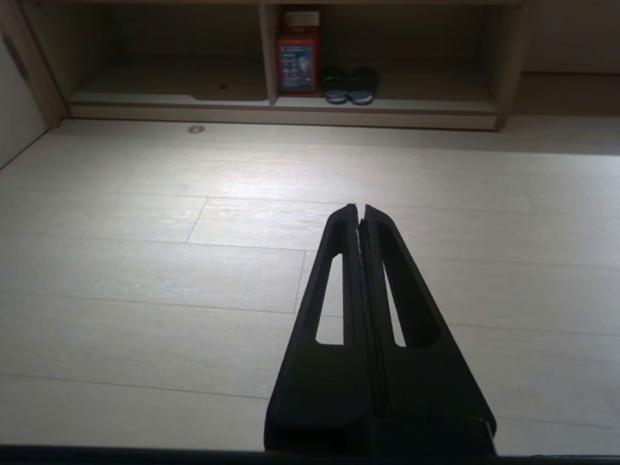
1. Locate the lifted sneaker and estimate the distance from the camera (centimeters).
I can't see the lifted sneaker here.
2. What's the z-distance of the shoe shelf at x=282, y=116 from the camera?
153.8 cm, roughly.
